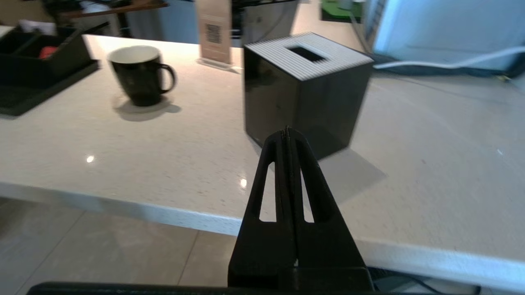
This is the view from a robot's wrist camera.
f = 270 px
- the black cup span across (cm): 9
